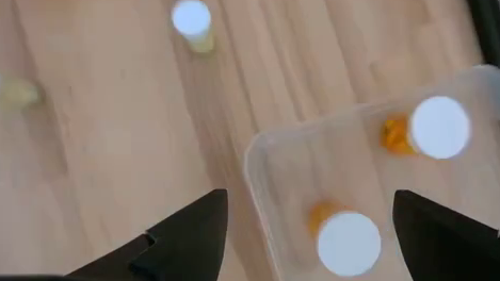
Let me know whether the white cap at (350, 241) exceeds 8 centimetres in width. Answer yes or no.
no
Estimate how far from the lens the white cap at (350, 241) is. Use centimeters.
24.1 centimetres
